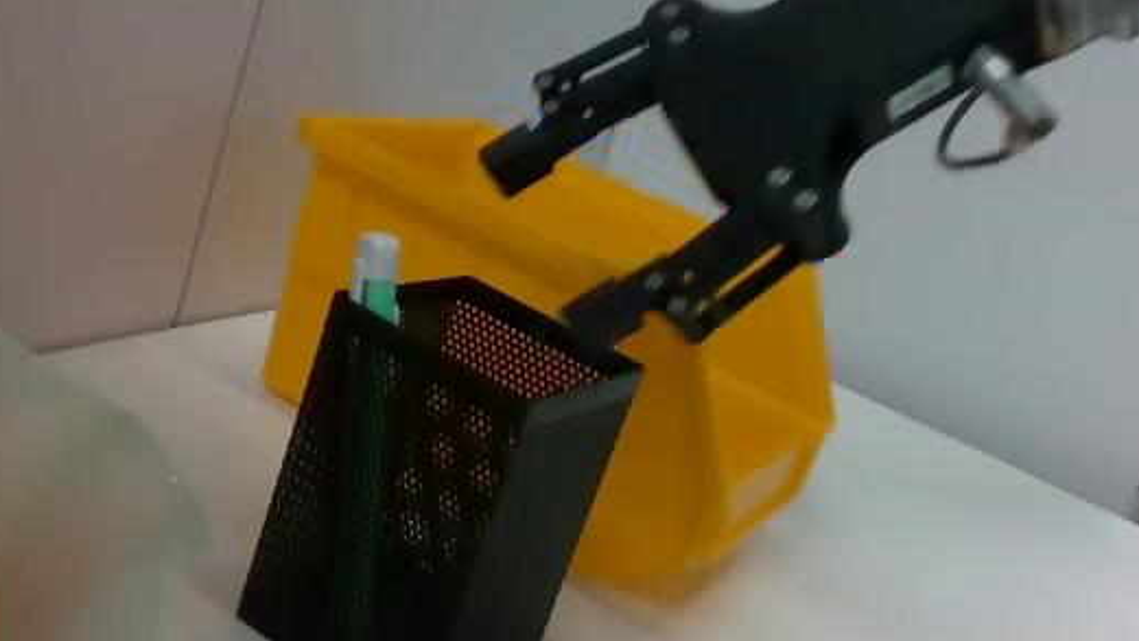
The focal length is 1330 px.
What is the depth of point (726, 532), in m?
0.491
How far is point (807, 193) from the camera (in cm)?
32.7
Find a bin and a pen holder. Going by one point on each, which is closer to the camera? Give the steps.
Bin: at (678, 491), depth ≈ 47.3 cm
Pen holder: at (453, 434), depth ≈ 36.2 cm
Comparison: 36.2 < 47.3
Closer: pen holder
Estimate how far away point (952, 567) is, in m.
0.635
